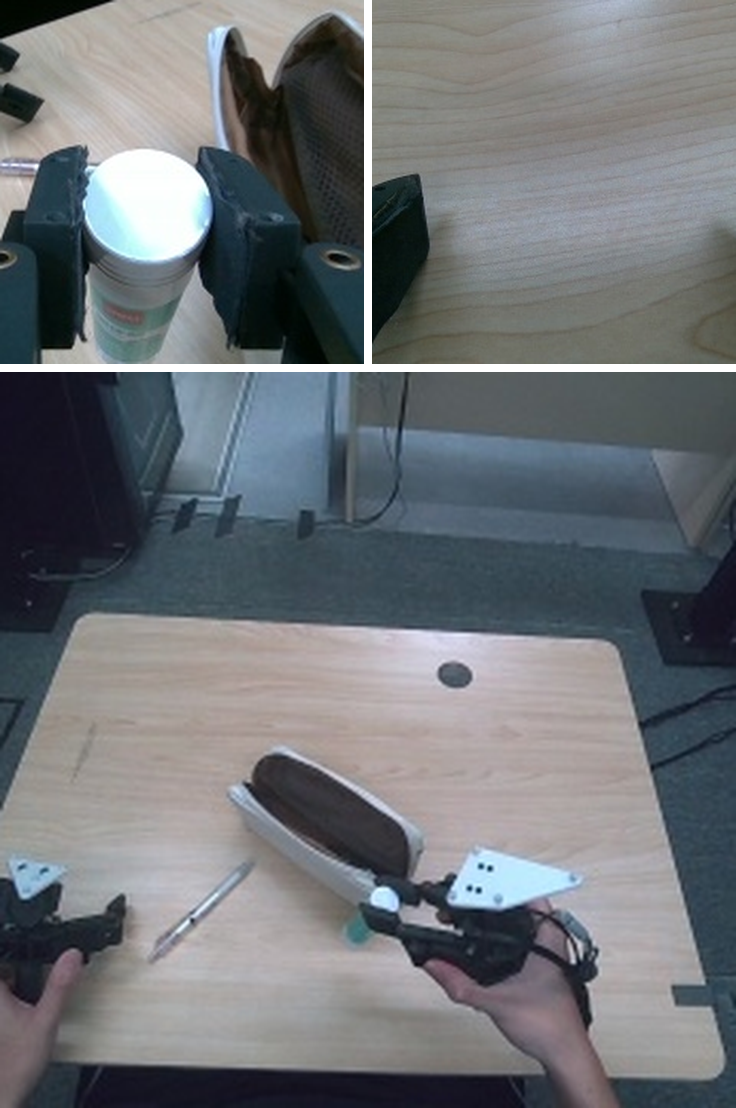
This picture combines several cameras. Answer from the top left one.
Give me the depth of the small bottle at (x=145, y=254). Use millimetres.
84

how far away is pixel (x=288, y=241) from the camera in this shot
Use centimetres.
7.8

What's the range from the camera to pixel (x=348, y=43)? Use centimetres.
25.2

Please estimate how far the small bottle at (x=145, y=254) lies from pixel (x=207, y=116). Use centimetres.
31.1

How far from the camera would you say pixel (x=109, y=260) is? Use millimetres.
86

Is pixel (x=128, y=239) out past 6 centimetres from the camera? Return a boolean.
true

